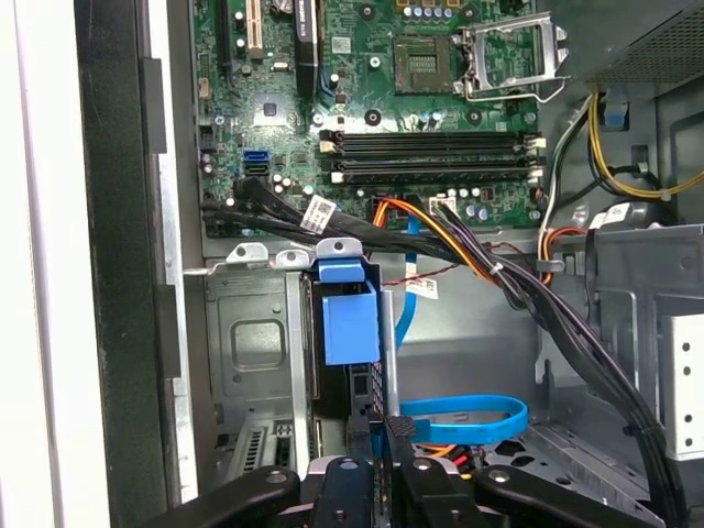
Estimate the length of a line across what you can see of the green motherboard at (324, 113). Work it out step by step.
True span: about 24.2 cm
Endpoints: (198, 113), (536, 113)
Span in the image = 536 - 198 = 338 px
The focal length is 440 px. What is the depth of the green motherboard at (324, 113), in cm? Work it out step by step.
Depth = focal length * true span / span in the image = 440 * 24.2 / 338 = 31.5 cm
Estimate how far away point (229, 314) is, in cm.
31.2
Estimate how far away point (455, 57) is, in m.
0.32
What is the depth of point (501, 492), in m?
0.10
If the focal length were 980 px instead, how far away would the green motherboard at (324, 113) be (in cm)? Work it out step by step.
Depth = focal length * true span / span in the image = 980 * 24.2 / 338 = 70.2 cm
